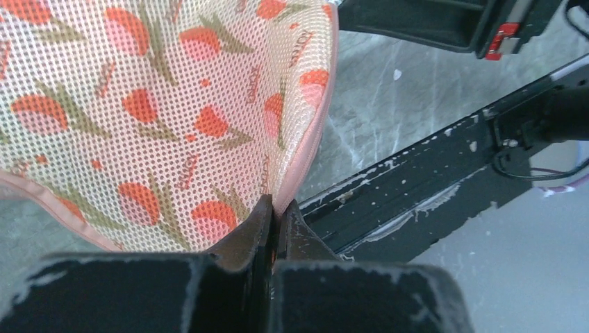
<question>Under 260 millimeters from the camera, the spot at (x=410, y=26)? Return a boolean.</question>
<answer>true</answer>
<question>how far away is the spot at (x=375, y=195) from the spot at (x=124, y=159)</question>
<answer>~224 millimeters</answer>
<question>Need the farther of the spot at (x=375, y=195) and the spot at (x=32, y=223) from the camera.</question>
<answer>the spot at (x=375, y=195)</answer>
<question>Quick one: depth of the spot at (x=314, y=251)?</question>
<answer>~81 millimeters</answer>
<question>How much distance separates the camera from the spot at (x=26, y=35)?</question>
<answer>~158 millimeters</answer>
<question>The spot at (x=124, y=159) is how far from the camera?</question>
<answer>~174 millimeters</answer>
<question>Compute the depth of the spot at (x=101, y=132) in camera coordinates.</question>
<answer>~170 millimeters</answer>
<question>How far is the spot at (x=314, y=251) from the spot at (x=410, y=26)?</question>
<answer>~156 millimeters</answer>
